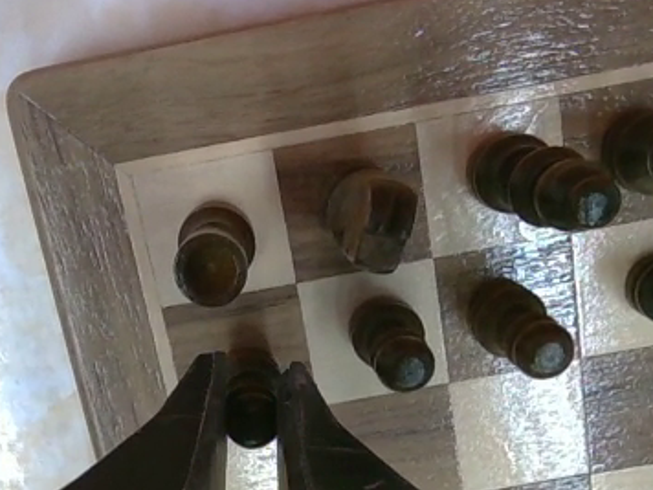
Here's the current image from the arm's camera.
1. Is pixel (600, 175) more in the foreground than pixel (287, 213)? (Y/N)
Y
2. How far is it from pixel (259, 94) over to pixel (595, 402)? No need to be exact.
about 10 cm
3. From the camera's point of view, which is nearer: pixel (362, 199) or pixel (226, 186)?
pixel (362, 199)
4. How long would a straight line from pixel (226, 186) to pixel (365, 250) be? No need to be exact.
about 4 cm
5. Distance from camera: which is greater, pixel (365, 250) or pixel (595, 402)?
pixel (595, 402)
